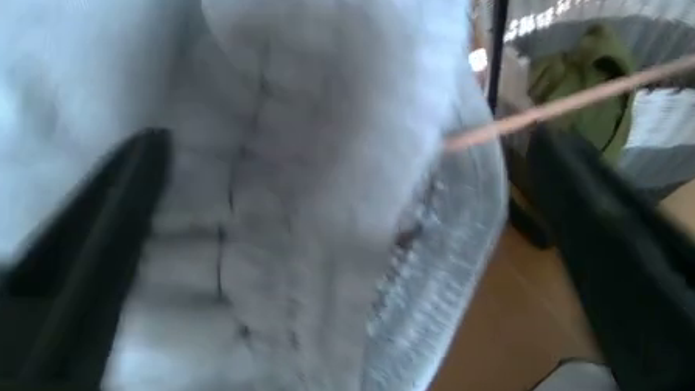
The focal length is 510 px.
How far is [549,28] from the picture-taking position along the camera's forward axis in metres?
0.975

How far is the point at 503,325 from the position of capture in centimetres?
108.6

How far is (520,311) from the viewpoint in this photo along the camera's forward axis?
3.589 ft

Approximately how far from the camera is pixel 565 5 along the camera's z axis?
0.955m

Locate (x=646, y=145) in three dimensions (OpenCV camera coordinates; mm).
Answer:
(491, -85, 859)

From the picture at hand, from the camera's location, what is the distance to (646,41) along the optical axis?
1.008 metres

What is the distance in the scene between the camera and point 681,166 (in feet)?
2.873

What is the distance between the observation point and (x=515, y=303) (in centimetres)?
110.3

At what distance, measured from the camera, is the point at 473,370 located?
1.056 metres

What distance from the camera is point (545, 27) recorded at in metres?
0.971

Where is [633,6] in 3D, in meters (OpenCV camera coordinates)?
(0.544, -0.361, 0.971)
